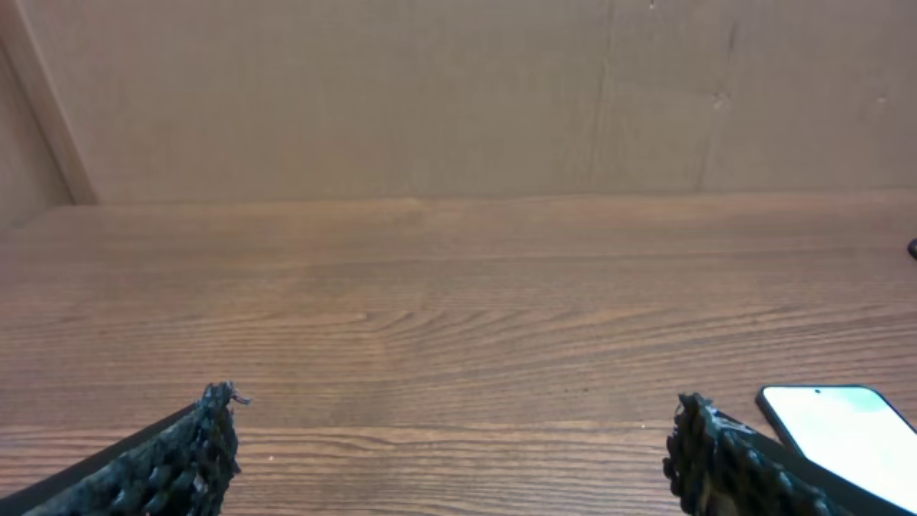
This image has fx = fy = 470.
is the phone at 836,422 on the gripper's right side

yep

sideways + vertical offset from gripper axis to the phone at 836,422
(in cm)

Go 23.5 cm to the right and 14.6 cm down.

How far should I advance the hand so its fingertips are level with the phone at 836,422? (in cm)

The phone at 836,422 is 14.3 cm ahead.

